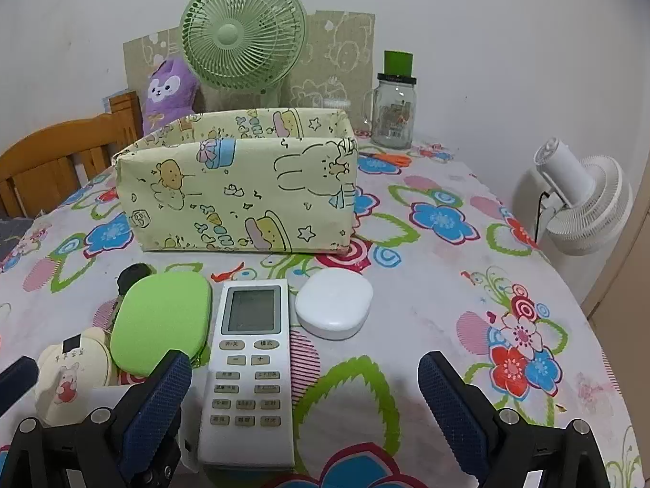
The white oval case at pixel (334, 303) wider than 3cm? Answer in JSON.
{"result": true}

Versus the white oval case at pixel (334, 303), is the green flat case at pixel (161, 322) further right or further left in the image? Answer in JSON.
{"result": "left"}

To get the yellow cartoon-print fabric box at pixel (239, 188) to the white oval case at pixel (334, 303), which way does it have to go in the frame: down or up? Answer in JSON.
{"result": "down"}

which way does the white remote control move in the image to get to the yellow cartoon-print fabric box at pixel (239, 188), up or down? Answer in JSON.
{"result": "up"}

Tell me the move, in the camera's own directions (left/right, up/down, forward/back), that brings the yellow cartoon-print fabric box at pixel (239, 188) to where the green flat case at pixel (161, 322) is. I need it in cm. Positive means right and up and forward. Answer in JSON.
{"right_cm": -5.0, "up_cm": -9.4, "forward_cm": -2.2}

